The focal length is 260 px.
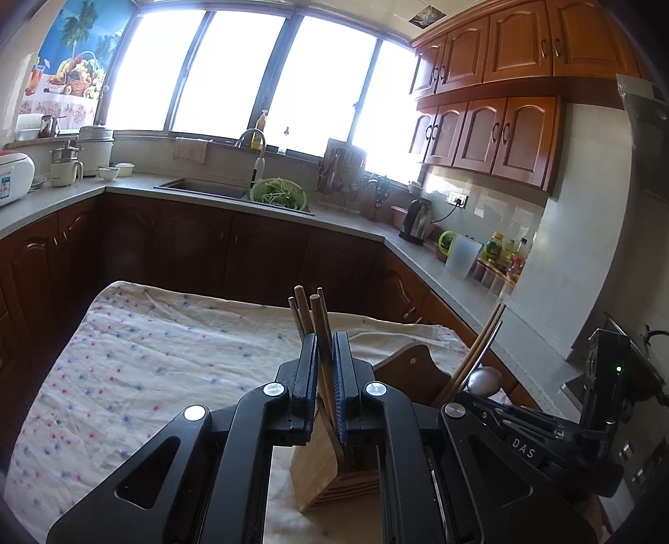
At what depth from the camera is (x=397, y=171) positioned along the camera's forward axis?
1831 mm

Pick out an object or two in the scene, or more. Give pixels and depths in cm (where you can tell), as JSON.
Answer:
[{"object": "kettle", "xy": [418, 222], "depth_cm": 129.1}, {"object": "wooden utensil holder", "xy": [335, 469], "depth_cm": 13.0}, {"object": "green colander", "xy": [278, 195], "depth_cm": 132.5}, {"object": "sink", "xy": [201, 188]}, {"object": "wooden chopstick", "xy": [321, 322], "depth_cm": 12.4}]

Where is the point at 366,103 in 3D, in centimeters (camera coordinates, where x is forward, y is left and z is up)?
(159.8, -32.9, 127.1)

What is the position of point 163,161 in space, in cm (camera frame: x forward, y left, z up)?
(134.6, 104.2, 74.2)

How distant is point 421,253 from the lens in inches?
44.97

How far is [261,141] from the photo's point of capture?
143.0 cm

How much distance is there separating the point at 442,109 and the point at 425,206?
68.3cm

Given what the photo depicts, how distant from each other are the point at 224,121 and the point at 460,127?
1.522 metres

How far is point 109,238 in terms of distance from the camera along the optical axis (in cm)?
98.2

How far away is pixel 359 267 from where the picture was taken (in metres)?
1.291

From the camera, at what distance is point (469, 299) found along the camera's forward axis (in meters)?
0.746

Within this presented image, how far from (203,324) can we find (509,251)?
1.273 m

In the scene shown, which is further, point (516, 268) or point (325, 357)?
point (516, 268)

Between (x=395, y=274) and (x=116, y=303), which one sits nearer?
(x=116, y=303)

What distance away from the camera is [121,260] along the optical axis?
1.042m

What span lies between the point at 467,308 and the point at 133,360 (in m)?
0.794

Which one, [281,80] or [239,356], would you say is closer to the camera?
[239,356]

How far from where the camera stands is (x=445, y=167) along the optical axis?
48.93 inches
